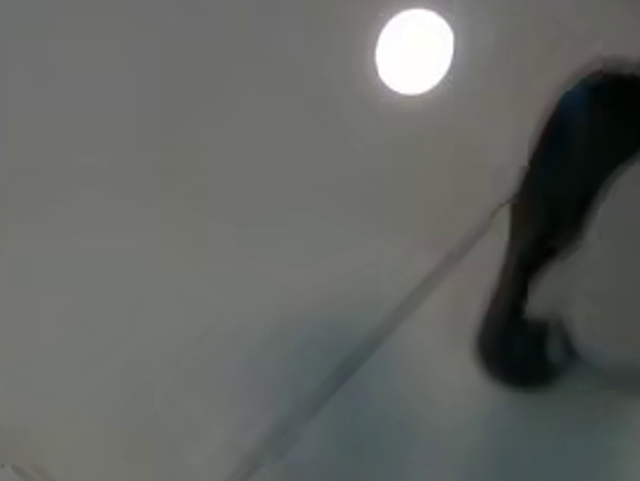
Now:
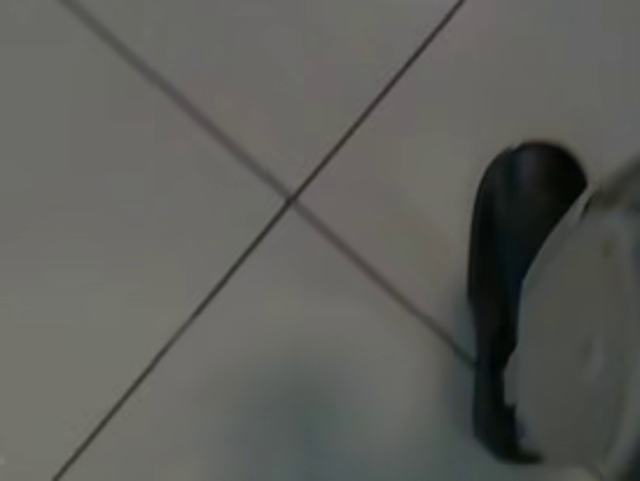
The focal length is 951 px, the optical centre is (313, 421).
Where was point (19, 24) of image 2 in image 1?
out of view
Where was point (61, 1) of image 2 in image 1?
out of view
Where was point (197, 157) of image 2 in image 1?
out of view
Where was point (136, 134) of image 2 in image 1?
out of view
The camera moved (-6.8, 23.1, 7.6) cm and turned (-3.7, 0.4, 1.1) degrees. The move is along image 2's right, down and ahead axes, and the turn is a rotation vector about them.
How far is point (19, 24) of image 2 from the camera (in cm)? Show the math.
Match in image 1: out of view, so can't triangulate
Depth by eye ≈ 57.1 cm
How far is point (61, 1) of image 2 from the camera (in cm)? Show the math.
Match in image 1: out of view, so can't triangulate
Depth by eye ≈ 56.9 cm
